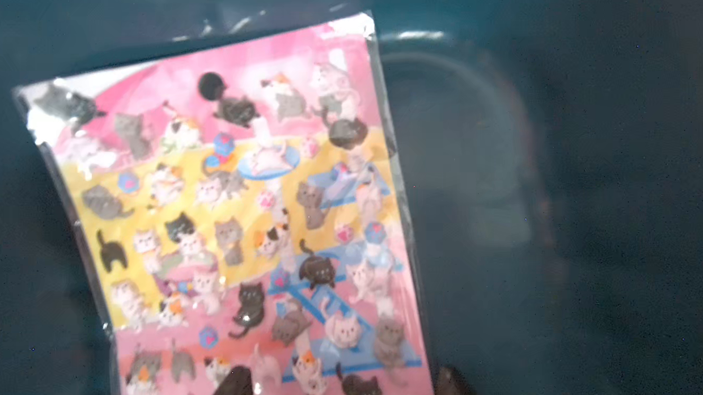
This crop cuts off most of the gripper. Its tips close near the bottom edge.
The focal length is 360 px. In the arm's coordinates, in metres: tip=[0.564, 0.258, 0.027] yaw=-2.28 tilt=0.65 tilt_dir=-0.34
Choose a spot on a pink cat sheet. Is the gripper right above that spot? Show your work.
Pink cat sheet: pixel (229, 177)
Spot straight below the gripper: (352, 374)
Error right in the image ≈ -0.038 m
Error up in the image ≈ 0.055 m
Image right, in the arm's axes = (cos(yaw), sin(yaw)) = (cos(-2.28), sin(-2.28)) = (-0.651, -0.759)
Image up, in the arm's axes = (-sin(yaw), cos(yaw)) = (0.759, -0.651)
Move = error right × image right + error up × image up = -0.038 × (-0.651, -0.759) + 0.055 × (0.759, -0.651) = (0.066, -0.007) m
Target = tip + move = (0.564, 0.258) + (0.066, -0.007) = (0.630, 0.251) m
Distance to move = √(0.066² + (-0.007)²) = 0.066 m
Lined up (within 0.02 m)? 0.066 ≥ 0.02, so no
